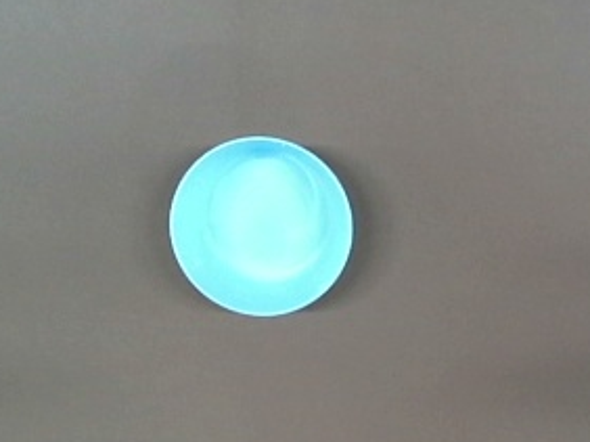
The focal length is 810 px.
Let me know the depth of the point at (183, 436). approximately 62.2 centimeters
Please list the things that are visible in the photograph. A light blue dish on a grey-brown surface
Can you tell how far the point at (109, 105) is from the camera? approximately 58.2 centimeters
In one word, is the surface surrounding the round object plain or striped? Plain
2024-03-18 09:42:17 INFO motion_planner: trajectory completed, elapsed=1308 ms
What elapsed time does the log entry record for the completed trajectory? The log entry records an elapsed time of 1308 ms.
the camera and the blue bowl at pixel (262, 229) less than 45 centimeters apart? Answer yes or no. no
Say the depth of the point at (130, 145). approximately 58.6 centimeters
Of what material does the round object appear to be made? Smooth, glossy plastic or ceramic
